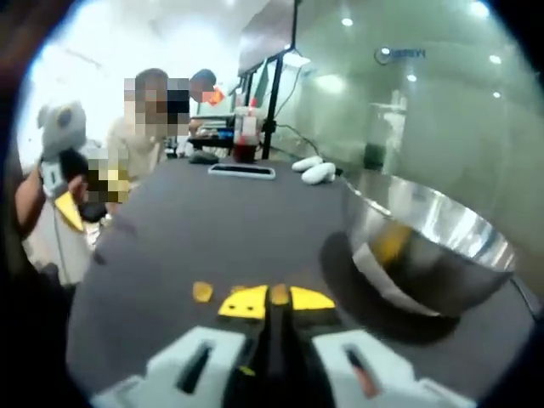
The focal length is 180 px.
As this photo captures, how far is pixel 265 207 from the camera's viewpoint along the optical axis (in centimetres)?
28.1

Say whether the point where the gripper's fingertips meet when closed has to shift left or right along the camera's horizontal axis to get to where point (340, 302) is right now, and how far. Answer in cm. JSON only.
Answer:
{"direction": "right", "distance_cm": 4.1}

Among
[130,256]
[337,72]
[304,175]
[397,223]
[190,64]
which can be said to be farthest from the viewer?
[190,64]

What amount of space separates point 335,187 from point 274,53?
1.839ft

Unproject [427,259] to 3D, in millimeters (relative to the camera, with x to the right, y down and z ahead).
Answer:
(72, 26, 61)

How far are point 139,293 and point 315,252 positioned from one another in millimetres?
182

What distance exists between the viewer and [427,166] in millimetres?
409

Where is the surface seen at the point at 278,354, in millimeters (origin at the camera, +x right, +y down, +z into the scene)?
(-1, 95, 83)

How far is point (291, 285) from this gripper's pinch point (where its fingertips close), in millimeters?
22

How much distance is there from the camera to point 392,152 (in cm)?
53.5

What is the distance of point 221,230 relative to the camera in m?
0.205

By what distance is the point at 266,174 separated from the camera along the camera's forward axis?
43.0 cm

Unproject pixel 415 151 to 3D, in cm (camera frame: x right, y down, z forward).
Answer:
(44.7, -17.6, 44.3)

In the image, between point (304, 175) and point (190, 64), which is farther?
point (190, 64)

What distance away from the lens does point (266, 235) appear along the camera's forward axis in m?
0.212

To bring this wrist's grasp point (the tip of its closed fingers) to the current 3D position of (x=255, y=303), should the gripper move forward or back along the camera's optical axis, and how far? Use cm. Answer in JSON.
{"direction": "back", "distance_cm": 4.6}

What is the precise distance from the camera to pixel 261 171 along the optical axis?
0.467 meters

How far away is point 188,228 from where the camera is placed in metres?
0.198

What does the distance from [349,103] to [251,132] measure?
48.8 centimetres

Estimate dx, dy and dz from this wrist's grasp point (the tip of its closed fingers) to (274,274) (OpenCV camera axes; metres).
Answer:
(-0.016, 0.008, 0.026)

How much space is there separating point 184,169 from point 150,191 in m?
0.171

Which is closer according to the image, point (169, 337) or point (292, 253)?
point (169, 337)

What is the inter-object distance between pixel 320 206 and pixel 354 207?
205 millimetres

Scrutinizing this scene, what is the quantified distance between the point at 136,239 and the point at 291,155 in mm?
1115

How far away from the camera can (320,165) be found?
18.38 inches

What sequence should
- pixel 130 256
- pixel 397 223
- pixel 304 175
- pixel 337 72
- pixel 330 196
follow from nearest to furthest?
pixel 397 223 < pixel 130 256 < pixel 330 196 < pixel 304 175 < pixel 337 72

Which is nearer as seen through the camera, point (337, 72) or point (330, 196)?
point (330, 196)
